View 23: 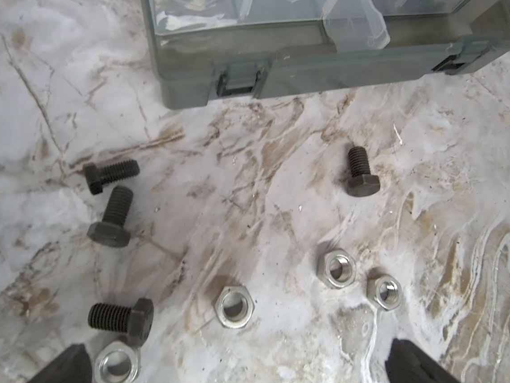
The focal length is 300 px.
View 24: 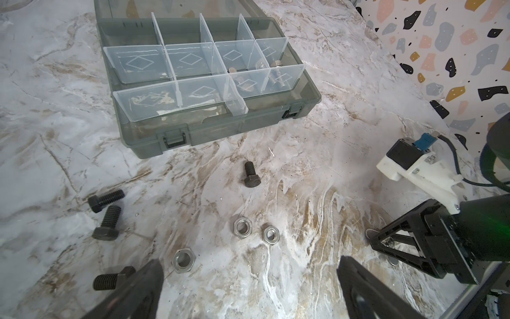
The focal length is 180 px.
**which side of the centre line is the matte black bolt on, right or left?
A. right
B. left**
B

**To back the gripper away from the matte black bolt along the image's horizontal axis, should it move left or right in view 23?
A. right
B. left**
B

